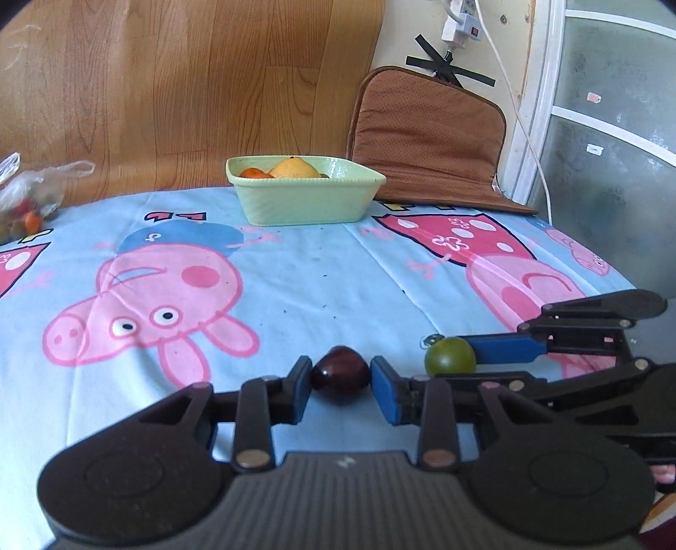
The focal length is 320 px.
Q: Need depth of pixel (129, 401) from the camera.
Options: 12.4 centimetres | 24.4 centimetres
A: 12.4 centimetres
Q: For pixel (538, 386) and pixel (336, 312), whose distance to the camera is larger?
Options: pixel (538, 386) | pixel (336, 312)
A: pixel (336, 312)
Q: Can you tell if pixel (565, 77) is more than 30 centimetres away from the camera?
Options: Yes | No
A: Yes
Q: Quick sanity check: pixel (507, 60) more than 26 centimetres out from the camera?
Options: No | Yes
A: Yes
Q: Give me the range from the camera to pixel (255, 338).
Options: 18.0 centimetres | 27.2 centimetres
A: 18.0 centimetres
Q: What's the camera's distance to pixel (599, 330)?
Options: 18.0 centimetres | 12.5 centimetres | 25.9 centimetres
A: 12.5 centimetres
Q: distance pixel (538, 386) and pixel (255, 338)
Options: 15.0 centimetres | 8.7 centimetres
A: 15.0 centimetres
